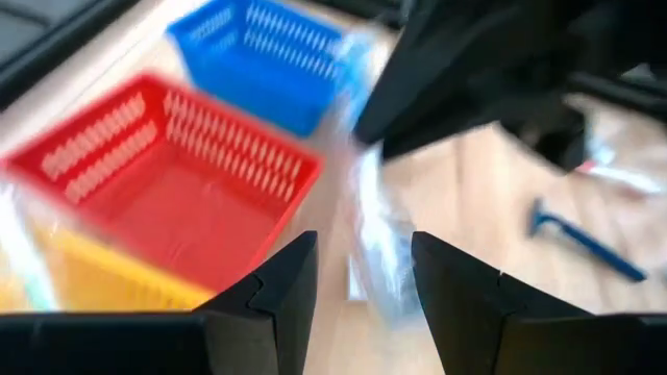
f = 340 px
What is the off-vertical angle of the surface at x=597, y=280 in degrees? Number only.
90

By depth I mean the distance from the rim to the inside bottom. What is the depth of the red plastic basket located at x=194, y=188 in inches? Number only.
2.1

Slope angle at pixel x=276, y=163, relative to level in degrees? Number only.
77

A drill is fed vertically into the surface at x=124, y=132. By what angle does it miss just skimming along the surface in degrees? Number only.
10

